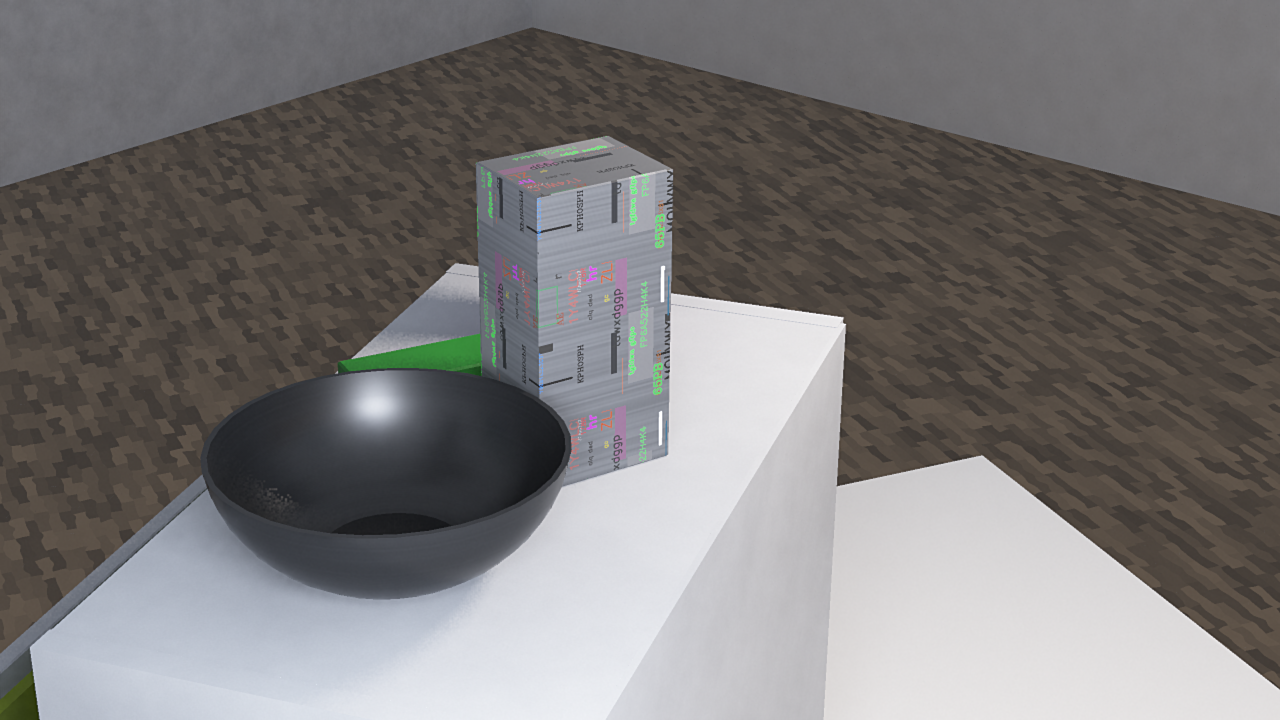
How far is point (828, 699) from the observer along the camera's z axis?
1.664 meters

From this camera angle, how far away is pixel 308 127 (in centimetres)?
500.0

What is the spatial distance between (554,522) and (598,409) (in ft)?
0.220

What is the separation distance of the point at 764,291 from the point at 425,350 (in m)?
2.983

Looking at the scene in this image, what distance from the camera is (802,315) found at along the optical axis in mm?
1282

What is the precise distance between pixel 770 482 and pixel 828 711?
56.5 cm

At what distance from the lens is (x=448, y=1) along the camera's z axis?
217.80 inches

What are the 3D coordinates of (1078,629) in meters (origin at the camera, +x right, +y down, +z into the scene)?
(0.377, 0.232, 1.762)

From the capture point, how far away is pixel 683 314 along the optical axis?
1283 mm

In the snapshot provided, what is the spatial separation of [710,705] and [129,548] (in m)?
0.401

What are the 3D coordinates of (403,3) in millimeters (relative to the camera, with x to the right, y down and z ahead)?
(-623, -940, 5405)

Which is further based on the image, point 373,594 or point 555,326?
point 555,326

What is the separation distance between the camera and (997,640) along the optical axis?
174.5 cm

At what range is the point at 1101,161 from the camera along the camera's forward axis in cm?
475.9

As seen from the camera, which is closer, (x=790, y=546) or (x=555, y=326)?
(x=555, y=326)

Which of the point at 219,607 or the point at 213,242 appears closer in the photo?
the point at 219,607

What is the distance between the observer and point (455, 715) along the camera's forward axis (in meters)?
0.889
